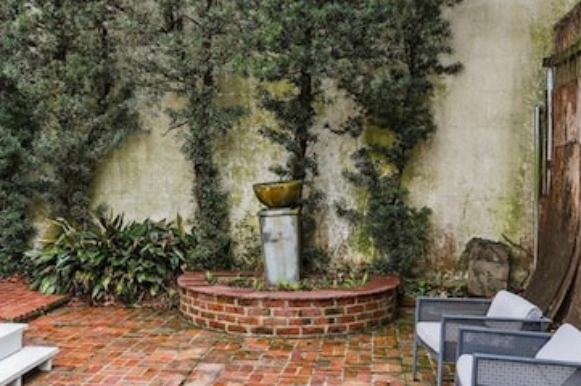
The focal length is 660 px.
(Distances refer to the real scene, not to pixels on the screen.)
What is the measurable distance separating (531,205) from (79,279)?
15.2 ft

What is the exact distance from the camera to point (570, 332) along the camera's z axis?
3.57m

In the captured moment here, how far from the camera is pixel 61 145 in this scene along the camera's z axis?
6.76 meters

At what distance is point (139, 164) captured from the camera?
23.9ft

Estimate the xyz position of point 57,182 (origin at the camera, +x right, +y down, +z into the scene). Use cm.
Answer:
(-255, -11, 708)

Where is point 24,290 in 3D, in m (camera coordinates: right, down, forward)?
(-2.70, 0.99, 6.64)

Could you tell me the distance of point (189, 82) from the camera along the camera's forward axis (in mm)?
6599

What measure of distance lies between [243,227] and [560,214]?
3.12 m

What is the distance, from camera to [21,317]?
5.63 metres

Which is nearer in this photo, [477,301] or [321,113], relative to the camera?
[477,301]

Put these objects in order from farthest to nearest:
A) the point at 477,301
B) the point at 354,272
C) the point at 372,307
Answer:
the point at 354,272 → the point at 372,307 → the point at 477,301

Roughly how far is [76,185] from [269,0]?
3019 mm

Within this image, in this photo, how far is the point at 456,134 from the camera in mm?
6978

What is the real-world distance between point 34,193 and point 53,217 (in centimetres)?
37

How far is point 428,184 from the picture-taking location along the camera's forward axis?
703 centimetres

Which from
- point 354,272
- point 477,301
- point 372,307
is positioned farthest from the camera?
point 354,272

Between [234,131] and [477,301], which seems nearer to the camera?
[477,301]

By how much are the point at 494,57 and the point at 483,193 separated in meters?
1.41

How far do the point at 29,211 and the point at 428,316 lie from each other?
4.75m

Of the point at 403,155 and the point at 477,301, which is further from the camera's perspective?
the point at 403,155

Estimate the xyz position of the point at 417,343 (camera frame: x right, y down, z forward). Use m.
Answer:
(0.82, 0.98, 4.52)

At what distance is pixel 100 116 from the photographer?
6.86 m

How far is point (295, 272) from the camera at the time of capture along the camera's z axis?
19.7ft
